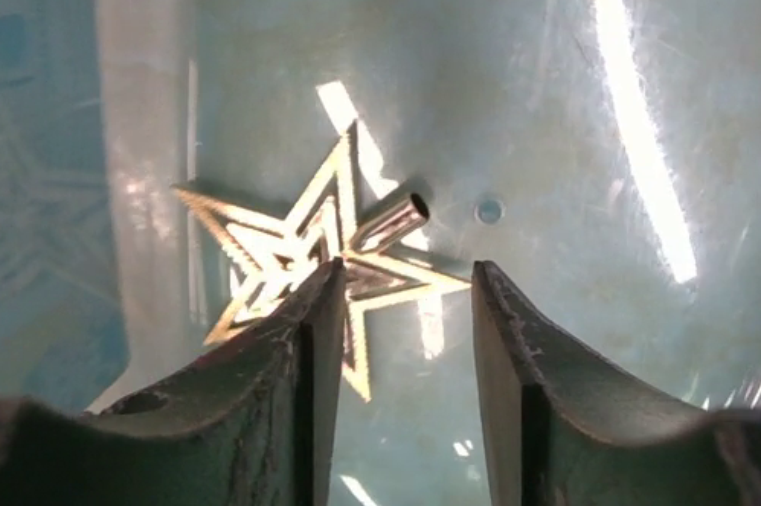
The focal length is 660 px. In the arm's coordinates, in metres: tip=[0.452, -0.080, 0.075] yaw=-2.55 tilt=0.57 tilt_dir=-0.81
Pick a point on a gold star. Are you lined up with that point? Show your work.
Gold star: at (275, 247)
Going straight down, the gripper lands at: (430, 196)
Error right in the image ≈ -0.048 m
Error up in the image ≈ -0.017 m
Image right, in the arm's axes = (cos(yaw), sin(yaw)) = (cos(-2.55), sin(-2.55)) = (-0.830, -0.558)
Image up, in the arm's axes = (-sin(yaw), cos(yaw)) = (0.558, -0.830)
Move = error right × image right + error up × image up = -0.048 × (-0.830, -0.558) + (-0.017) × (0.558, -0.830) = (0.030, 0.041) m
Goal = tip + move = (0.452, -0.080) + (0.030, 0.041) = (0.482, -0.039) m
Length of the move = √(0.030² + 0.041²) = 0.051 m
Lined up (within 0.02 m)? 0.051 ≥ 0.02, so no
